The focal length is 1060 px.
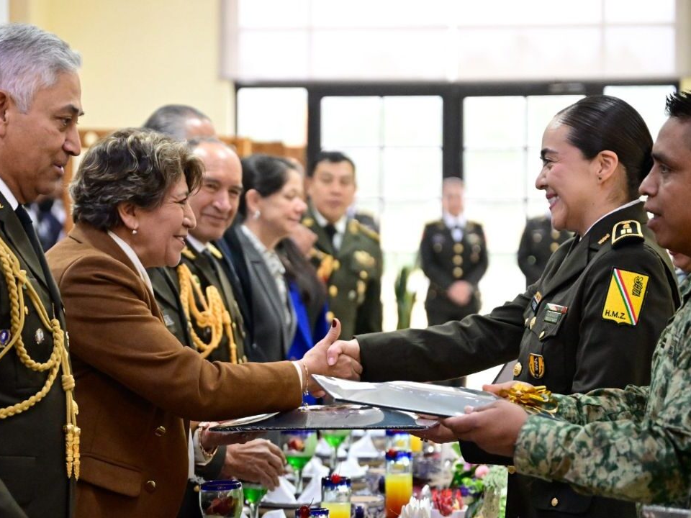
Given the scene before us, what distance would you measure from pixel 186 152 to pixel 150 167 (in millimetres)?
143

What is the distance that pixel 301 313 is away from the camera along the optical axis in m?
5.08

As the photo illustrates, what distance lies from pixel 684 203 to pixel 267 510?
4.59 ft

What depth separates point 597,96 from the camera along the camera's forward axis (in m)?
2.61

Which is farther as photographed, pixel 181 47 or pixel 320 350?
pixel 181 47

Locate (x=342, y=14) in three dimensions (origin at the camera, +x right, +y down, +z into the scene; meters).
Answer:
(-0.03, -2.32, 10.09)

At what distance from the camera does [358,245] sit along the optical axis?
770cm

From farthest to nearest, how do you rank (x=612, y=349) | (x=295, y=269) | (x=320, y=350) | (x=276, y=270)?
(x=295, y=269)
(x=276, y=270)
(x=320, y=350)
(x=612, y=349)

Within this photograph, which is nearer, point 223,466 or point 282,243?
point 223,466

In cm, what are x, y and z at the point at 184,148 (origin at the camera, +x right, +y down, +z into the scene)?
(-39, -27, 256)

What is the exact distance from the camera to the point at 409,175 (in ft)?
34.0

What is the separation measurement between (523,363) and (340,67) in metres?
7.86

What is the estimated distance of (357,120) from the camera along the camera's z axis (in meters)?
10.3

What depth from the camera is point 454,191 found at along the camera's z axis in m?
9.36

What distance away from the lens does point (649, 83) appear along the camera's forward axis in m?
9.82

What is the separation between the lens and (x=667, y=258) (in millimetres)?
2459

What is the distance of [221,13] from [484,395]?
27.6 feet

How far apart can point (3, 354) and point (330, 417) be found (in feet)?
2.31

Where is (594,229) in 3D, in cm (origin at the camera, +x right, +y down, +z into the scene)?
(59, -7, 251)

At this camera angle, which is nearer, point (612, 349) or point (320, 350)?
point (612, 349)

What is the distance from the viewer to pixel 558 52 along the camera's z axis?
32.5 feet

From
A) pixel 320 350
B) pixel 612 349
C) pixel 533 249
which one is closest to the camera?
pixel 612 349

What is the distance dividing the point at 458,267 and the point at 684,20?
125 inches
